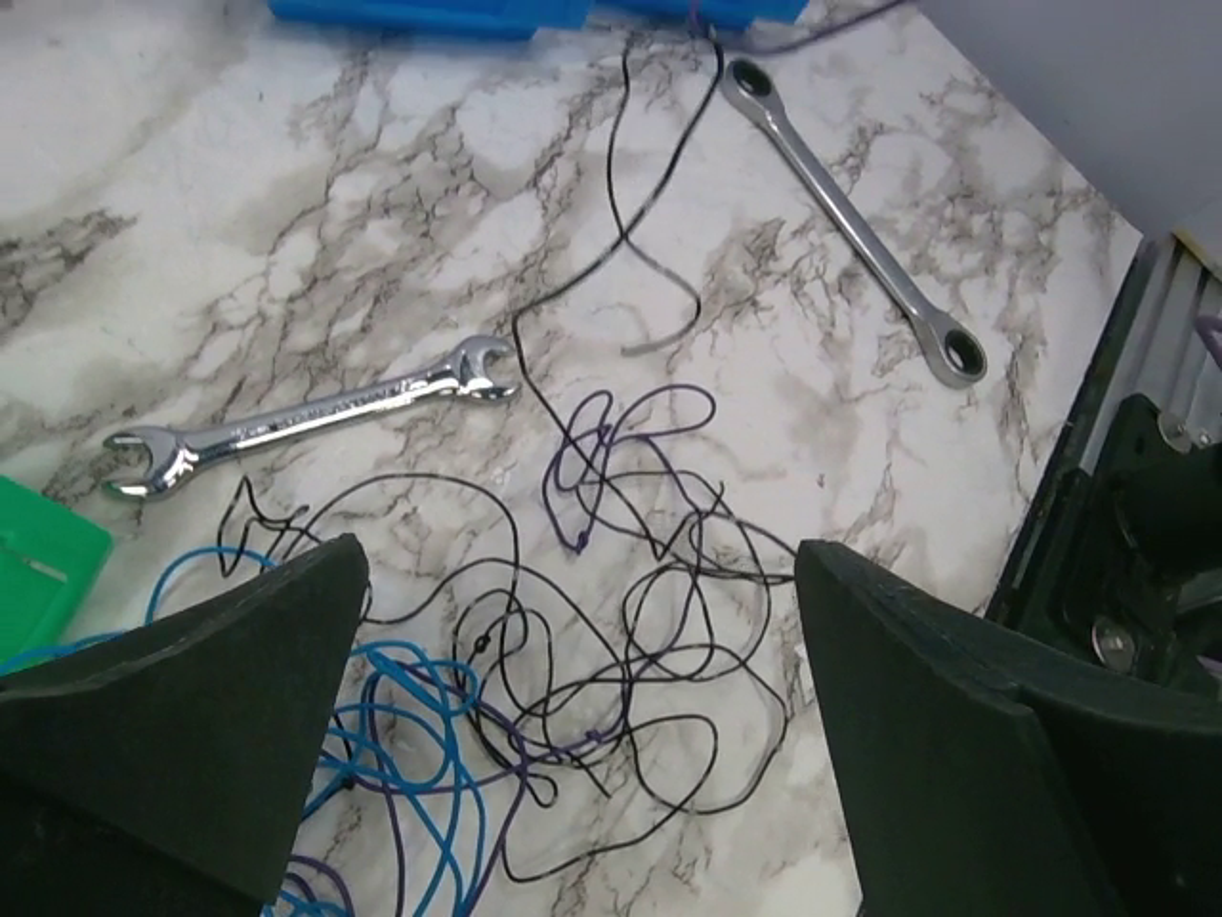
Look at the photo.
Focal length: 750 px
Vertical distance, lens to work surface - 265 mm.
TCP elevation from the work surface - 130 mm.
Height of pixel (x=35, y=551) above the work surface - 43 mm.
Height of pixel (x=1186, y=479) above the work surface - 49 mm.
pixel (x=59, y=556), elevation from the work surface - 38 mm.
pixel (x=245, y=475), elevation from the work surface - 0 mm.
